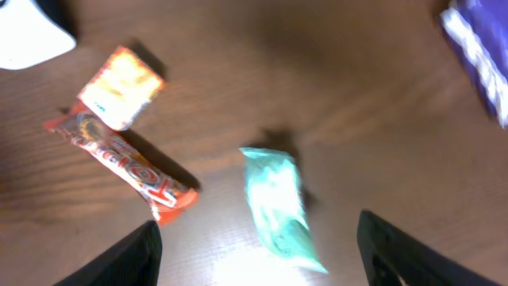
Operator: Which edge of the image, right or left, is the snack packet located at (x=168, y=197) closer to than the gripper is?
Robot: left
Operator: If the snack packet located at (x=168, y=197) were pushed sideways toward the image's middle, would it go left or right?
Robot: right
